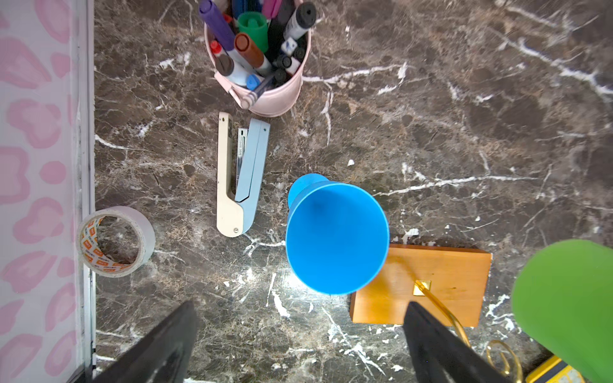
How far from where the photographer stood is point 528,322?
16.0 cm

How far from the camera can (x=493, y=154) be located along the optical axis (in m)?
0.336

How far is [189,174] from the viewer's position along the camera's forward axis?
12.24 inches

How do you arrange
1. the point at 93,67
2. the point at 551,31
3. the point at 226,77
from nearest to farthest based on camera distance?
the point at 226,77
the point at 93,67
the point at 551,31

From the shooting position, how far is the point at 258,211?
0.325m

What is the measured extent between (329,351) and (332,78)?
411 millimetres

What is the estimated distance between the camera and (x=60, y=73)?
0.307 metres

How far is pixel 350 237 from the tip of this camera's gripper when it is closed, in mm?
128

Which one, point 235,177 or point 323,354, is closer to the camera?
point 235,177

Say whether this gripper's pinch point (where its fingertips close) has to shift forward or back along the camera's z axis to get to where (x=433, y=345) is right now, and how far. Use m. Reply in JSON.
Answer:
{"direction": "back", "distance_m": 0.019}

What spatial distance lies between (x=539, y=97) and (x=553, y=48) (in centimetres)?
6.6

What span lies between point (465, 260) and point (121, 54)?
0.570 metres

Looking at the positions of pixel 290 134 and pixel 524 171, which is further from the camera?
pixel 524 171

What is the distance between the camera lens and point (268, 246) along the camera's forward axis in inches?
13.12

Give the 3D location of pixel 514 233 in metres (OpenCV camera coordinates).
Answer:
(0.360, 0.066, 0.357)

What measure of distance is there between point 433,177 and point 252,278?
32.1cm

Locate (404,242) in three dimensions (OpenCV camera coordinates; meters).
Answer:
(0.170, 0.078, 0.347)

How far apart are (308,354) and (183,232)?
279 mm

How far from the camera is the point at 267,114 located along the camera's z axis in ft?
0.958

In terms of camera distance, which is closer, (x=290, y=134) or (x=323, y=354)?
(x=290, y=134)

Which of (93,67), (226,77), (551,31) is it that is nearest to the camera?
(226,77)

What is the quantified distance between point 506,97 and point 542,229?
21.6cm

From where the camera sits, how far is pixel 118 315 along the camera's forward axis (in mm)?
334

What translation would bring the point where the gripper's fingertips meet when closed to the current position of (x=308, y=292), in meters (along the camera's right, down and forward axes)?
(0.015, 0.104, 0.252)

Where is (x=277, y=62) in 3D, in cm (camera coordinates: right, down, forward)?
(-1.9, -10.9, 19.3)

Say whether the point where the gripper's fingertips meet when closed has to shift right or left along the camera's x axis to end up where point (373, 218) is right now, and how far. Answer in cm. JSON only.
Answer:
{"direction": "right", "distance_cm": 6.2}

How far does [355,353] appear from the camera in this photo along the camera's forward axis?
36.8cm
